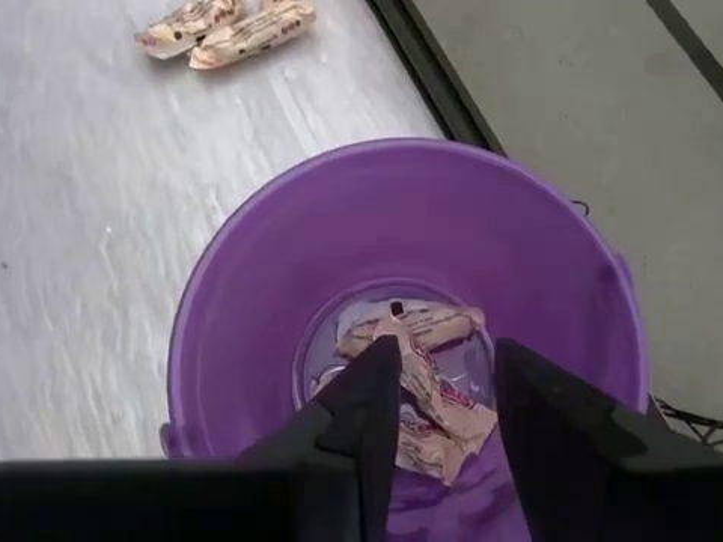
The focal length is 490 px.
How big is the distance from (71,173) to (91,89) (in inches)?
2.30

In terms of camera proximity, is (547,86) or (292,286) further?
(547,86)

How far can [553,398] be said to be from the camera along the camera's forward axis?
0.073 m

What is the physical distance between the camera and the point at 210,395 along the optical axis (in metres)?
0.163

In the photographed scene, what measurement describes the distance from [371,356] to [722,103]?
1.643m

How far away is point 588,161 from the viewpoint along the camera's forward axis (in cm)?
124.0

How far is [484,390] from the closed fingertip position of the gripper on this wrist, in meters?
0.157

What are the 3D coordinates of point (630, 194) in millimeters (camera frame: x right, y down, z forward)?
(697, -197, 1210)

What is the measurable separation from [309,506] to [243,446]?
0.150m

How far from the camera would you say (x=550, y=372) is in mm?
84

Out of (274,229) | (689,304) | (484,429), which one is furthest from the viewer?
(689,304)

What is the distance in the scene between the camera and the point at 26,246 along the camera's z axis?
0.288 metres

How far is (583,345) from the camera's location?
0.587 feet

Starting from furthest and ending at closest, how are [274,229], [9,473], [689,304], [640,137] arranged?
[640,137] → [689,304] → [274,229] → [9,473]

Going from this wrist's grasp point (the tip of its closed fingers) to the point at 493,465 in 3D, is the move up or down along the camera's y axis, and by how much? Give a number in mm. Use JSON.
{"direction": "down", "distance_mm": 68}

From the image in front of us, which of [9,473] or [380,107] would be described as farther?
[380,107]

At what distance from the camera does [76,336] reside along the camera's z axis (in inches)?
10.70

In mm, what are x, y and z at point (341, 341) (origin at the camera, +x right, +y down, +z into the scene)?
(-10, 37, 259)

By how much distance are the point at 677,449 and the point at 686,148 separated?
1.498 m

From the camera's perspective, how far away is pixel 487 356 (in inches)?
10.01

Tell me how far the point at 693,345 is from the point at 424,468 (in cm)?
115.1

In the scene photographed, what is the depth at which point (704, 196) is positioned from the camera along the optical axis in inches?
47.47

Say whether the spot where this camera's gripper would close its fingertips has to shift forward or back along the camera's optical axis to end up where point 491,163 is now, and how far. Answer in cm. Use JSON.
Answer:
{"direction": "forward", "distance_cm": 6.3}

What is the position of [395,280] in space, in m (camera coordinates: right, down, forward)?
(0.019, 0.005, 0.262)

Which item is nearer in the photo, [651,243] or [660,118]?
[651,243]

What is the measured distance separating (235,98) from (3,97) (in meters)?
0.139

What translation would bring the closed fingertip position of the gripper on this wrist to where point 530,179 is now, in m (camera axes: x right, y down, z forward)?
(0.039, -0.051, 0.060)
